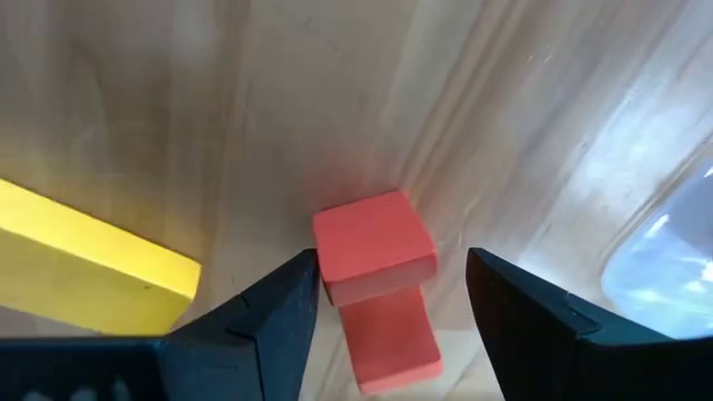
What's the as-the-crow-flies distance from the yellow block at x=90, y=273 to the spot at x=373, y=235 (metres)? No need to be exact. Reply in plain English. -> From the yellow block at x=90, y=273 to the spot at x=373, y=235 it is 0.07 m.
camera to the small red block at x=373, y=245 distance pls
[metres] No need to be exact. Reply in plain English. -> The small red block at x=373, y=245 appears at a camera distance of 0.10 m.
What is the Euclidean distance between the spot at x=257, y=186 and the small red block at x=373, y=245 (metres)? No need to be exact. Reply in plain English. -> Straight-line distance, the spot at x=257, y=186 to the small red block at x=373, y=245: 0.04 m.
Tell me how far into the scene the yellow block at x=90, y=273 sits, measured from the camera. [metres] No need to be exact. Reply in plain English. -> In this image, the depth of the yellow block at x=90, y=273 is roughly 0.09 m.
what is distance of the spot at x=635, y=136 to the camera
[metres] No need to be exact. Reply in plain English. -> The image puts the spot at x=635, y=136 at a depth of 0.13 m.
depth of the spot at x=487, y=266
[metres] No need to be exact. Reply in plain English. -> From where the picture was taken, the spot at x=487, y=266 is about 0.09 m away.
